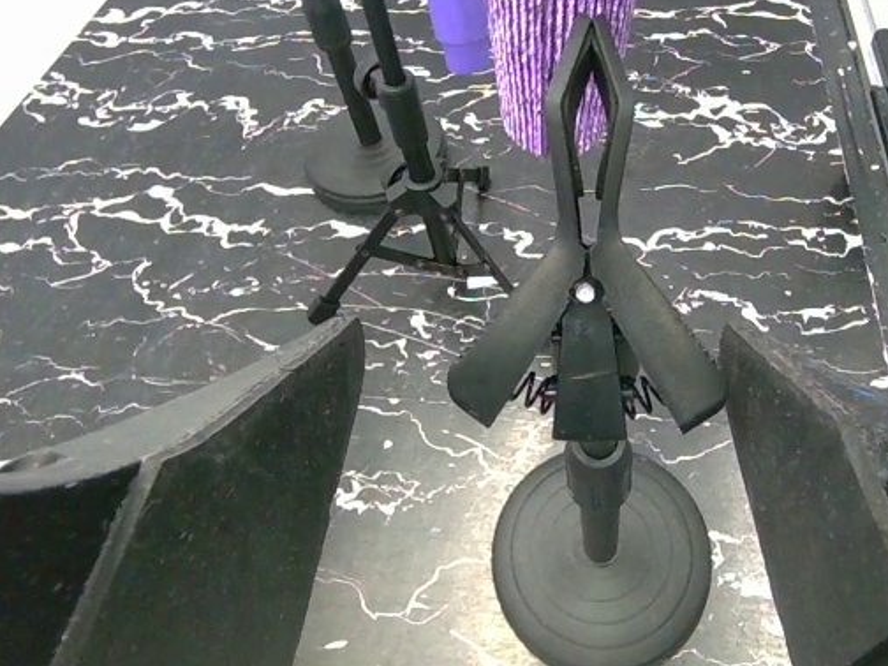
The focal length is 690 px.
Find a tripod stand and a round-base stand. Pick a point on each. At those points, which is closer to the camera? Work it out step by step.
Tripod stand: pixel (423, 187), depth ~ 38.0 cm
Round-base stand: pixel (629, 610), depth ~ 33.4 cm
Compare the depths: 33.4 < 38.0
Closer to the camera: round-base stand
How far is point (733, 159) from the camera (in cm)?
51.5
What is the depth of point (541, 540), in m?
0.356
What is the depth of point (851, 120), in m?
0.538
